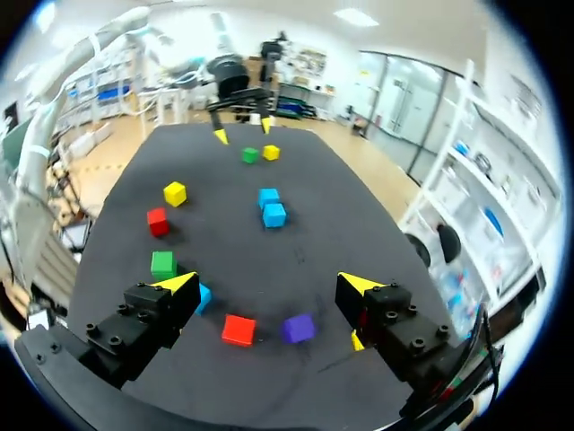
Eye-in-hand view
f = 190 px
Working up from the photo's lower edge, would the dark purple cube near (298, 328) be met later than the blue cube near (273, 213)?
No
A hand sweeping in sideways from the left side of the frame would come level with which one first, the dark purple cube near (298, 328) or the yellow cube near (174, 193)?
The yellow cube
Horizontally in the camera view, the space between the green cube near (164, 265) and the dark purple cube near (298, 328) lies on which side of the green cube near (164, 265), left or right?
Right
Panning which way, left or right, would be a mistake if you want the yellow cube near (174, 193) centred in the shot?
Right
